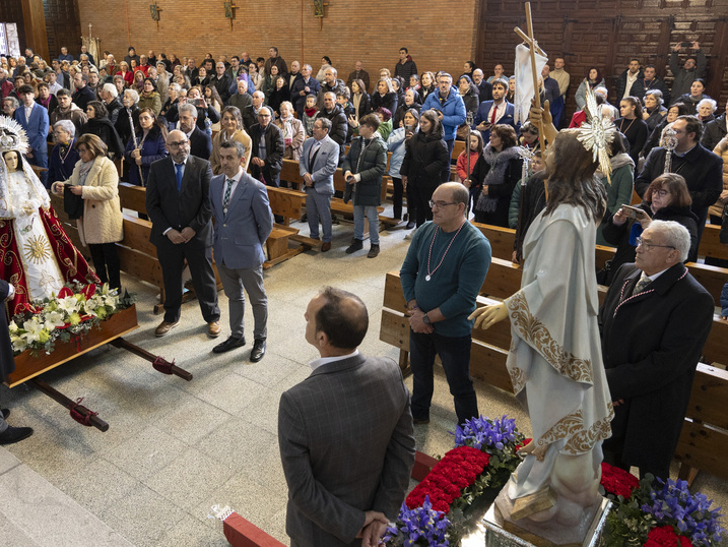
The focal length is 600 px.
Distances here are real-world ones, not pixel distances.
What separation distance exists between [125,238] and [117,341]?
1.37 m

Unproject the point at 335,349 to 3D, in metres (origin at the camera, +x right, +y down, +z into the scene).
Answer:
(-0.10, 0.24, 1.98)

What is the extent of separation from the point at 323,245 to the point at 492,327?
313 cm

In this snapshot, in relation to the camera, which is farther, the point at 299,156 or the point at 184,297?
the point at 299,156

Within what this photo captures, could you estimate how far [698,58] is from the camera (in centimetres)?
1118

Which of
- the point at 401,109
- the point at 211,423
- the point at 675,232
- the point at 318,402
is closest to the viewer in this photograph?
the point at 318,402

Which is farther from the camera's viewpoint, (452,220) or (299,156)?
(299,156)

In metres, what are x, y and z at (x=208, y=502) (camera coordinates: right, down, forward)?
(-0.86, 1.25, 3.37)

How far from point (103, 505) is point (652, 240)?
3.10 meters

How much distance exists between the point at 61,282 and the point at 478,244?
321 centimetres

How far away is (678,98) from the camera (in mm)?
11117

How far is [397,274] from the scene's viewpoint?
15.3 ft

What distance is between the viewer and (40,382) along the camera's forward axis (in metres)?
4.09

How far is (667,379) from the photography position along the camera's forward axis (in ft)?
9.58

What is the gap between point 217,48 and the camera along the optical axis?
55.4 feet

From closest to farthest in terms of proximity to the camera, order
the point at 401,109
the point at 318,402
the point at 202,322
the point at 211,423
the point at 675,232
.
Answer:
1. the point at 318,402
2. the point at 675,232
3. the point at 211,423
4. the point at 202,322
5. the point at 401,109

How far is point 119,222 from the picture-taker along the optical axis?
5.27 m

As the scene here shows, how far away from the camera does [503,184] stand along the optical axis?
5.82m

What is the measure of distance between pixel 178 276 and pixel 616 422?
3451mm

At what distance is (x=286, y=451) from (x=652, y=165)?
196 inches

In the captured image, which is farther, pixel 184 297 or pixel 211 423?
pixel 184 297

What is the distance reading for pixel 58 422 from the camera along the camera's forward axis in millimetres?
3991

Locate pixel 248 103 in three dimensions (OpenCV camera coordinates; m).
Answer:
(-1.94, -2.84, 9.73)
